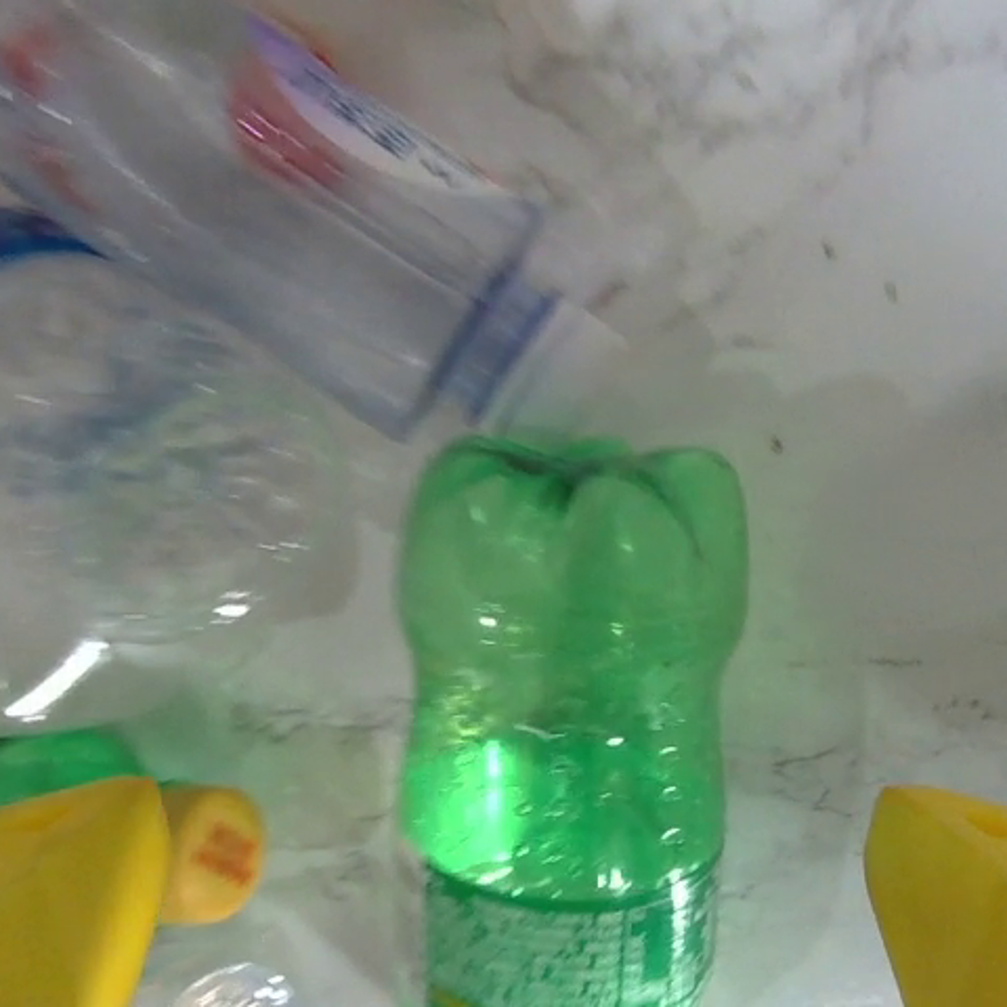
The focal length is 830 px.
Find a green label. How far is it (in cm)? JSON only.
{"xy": [498, 949], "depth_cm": 12.9}
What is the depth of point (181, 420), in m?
0.17
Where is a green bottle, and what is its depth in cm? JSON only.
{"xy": [571, 592], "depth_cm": 12.6}
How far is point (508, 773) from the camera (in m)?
0.13
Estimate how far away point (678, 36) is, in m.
0.18
